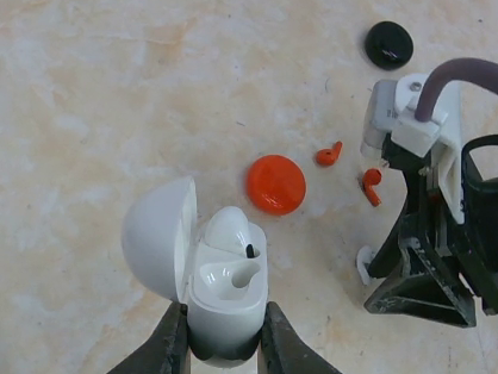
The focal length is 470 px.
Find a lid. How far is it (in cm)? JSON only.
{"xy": [160, 223], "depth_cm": 11.9}
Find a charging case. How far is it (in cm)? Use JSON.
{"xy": [201, 268], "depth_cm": 12.2}
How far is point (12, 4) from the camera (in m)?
0.356
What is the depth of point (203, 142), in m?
0.374
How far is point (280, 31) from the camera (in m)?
0.432
